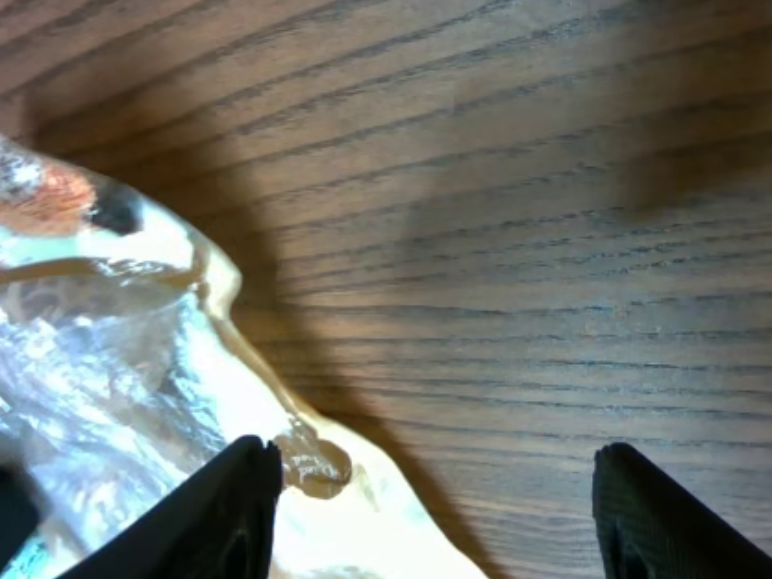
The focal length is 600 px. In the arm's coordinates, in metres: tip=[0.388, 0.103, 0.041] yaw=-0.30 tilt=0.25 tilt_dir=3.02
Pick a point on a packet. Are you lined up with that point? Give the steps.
Packet: pixel (60, 363)
Where the gripper would land: (502, 308)
Offset right in the picture ≈ -0.110 m
Offset up in the picture ≈ -0.021 m
Picture right, in the arm's axes = (cos(yaw), sin(yaw)) = (cos(-0.30), sin(-0.30)) = (0.955, -0.296)
Picture up, in the arm's axes = (-sin(yaw), cos(yaw)) = (0.296, 0.955)
Move = offset right · picture right + offset up · picture up = -0.110 · (0.955, -0.296) + (-0.021) · (0.296, 0.955) = (-0.111, 0.013) m
Goal = tip + move = (0.388, 0.103) + (-0.111, 0.013) = (0.277, 0.116) m
Length of the move = √((-0.111)² + 0.013²) = 0.112 m
Lined up (within 0.02 m)? 0.112 ≥ 0.02, so no
